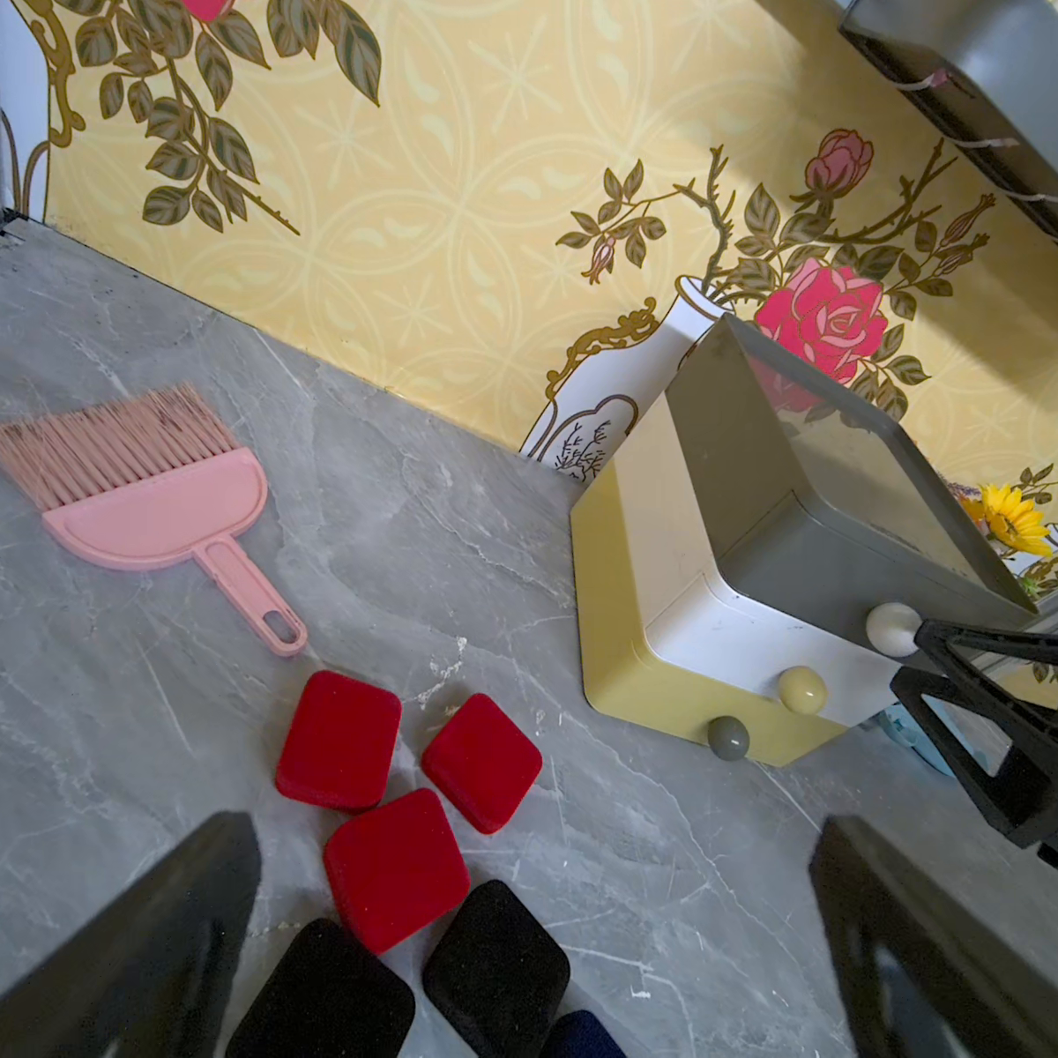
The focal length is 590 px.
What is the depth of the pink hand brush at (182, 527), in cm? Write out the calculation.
Physical span ≈ 19.1 cm
Edge pixels: (75, 411), (298, 652)
Span in pixels = √((298 − 75)² + (652 − 411)²) = 328 px
Depth = focal length × physical span ÷ span in pixels = 590 × 19.1 ÷ 328 = 34.4 cm
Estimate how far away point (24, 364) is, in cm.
36.5
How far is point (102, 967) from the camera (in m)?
0.068
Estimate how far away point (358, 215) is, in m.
0.463
